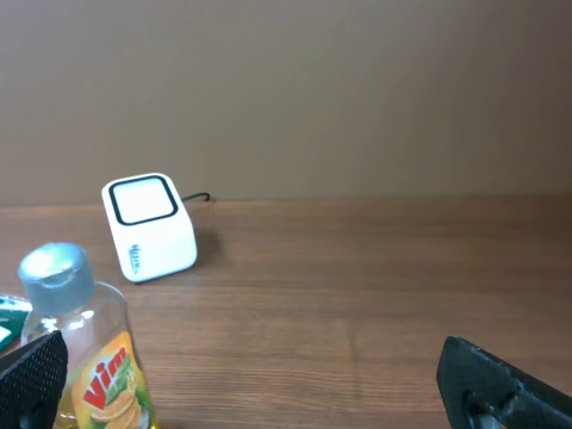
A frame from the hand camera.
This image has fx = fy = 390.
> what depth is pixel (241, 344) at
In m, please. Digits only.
0.351
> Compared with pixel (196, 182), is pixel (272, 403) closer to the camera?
Yes.
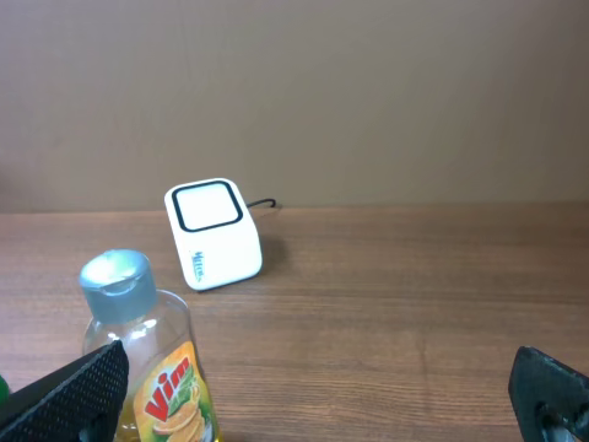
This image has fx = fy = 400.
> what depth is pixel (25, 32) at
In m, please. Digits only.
0.573
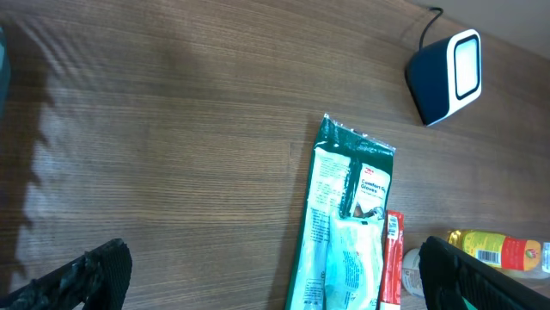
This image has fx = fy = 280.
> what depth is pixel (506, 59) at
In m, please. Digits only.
0.584
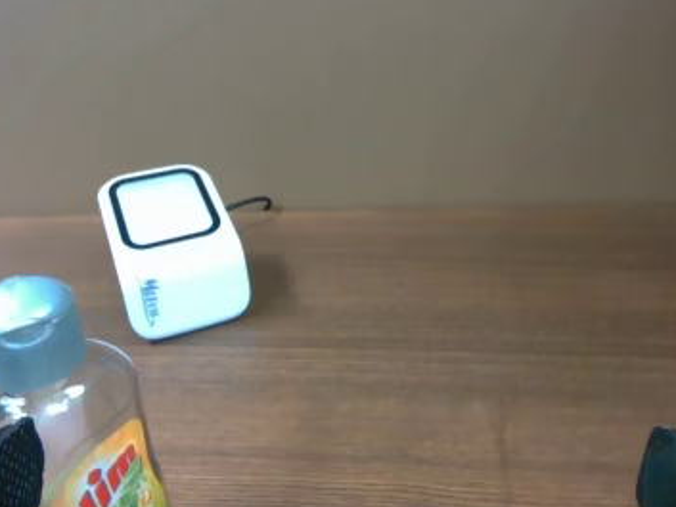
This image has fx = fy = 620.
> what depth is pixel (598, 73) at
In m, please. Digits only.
0.553
